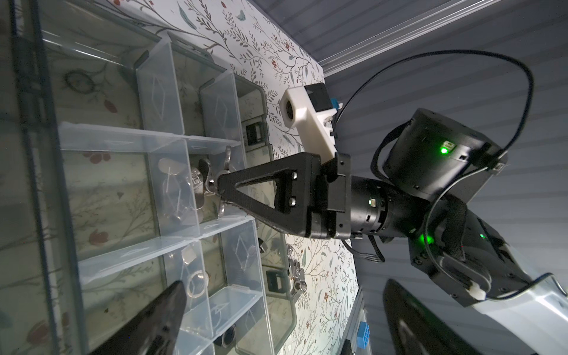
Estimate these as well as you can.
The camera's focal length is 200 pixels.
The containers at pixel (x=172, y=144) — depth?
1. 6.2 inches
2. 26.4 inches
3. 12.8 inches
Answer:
1. 6.2 inches
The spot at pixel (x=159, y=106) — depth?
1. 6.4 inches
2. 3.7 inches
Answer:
1. 6.4 inches
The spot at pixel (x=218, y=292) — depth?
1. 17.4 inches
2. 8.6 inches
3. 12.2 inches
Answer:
2. 8.6 inches
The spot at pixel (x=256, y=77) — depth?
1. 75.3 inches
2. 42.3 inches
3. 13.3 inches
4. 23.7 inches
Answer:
3. 13.3 inches
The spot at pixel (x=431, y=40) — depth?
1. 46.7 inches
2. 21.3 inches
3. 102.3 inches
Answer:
2. 21.3 inches
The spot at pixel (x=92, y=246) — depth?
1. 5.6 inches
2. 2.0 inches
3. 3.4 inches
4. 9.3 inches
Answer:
1. 5.6 inches
